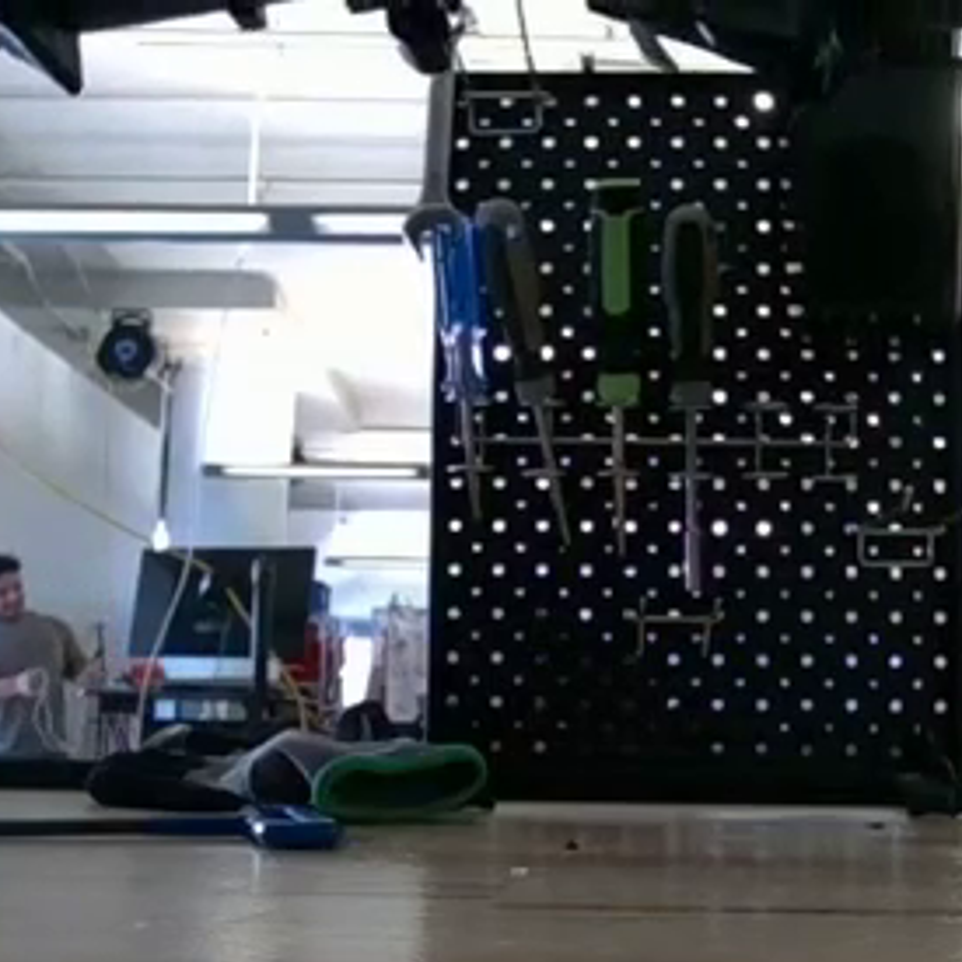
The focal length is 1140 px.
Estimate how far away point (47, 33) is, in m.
0.391
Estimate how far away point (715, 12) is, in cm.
38.3
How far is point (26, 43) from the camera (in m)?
0.386
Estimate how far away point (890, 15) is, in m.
0.382
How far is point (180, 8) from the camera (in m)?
0.406
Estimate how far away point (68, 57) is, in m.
0.404
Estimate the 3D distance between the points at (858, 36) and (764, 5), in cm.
5.1
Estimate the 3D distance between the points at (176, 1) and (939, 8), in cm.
26.3
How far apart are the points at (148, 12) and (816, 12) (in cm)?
24.2
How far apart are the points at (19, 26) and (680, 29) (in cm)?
22.4
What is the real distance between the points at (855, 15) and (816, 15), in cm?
2.4
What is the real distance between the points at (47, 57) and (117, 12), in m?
0.030
